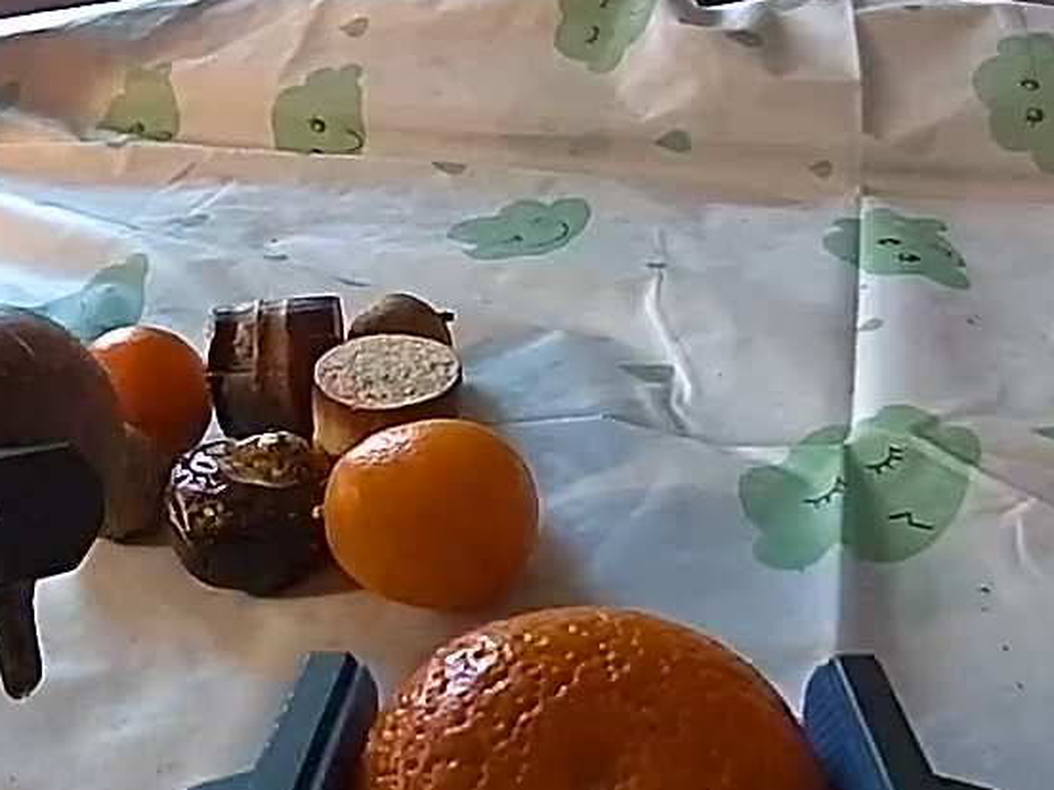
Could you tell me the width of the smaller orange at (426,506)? Approximately 3.9 cm
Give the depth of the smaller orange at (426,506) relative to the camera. Approximately 20.6 cm
